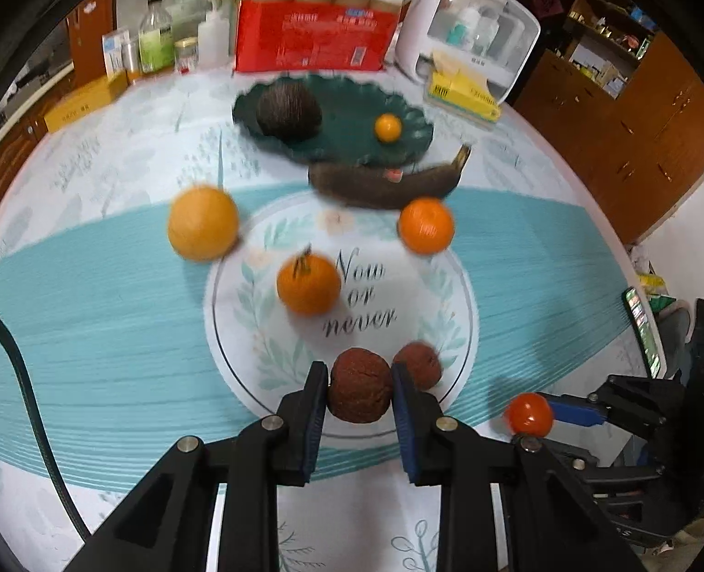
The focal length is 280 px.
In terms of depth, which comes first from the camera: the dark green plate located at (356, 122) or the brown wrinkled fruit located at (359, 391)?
The brown wrinkled fruit
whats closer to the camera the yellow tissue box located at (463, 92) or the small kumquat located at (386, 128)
The small kumquat
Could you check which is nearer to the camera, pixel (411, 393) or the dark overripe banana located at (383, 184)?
Pixel (411, 393)
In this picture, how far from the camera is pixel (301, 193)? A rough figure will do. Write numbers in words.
Twenty-three centimetres
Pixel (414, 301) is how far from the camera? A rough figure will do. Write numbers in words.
Twenty centimetres
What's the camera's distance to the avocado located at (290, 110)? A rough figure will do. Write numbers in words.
Twenty-two centimetres
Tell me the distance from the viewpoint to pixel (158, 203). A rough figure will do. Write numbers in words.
Twenty centimetres
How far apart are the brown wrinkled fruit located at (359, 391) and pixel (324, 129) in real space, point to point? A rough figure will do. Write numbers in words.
Twenty-eight centimetres
